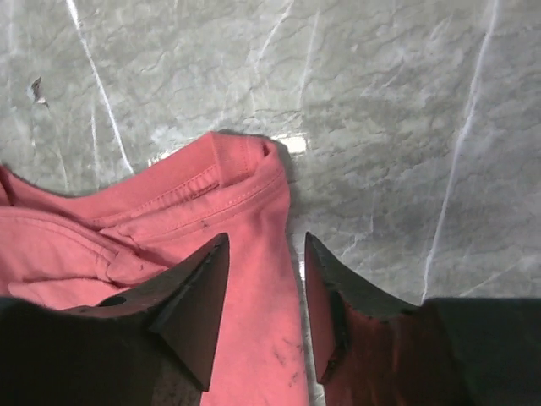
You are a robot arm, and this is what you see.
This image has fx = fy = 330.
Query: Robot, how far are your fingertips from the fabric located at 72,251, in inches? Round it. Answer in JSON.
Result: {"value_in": 5}
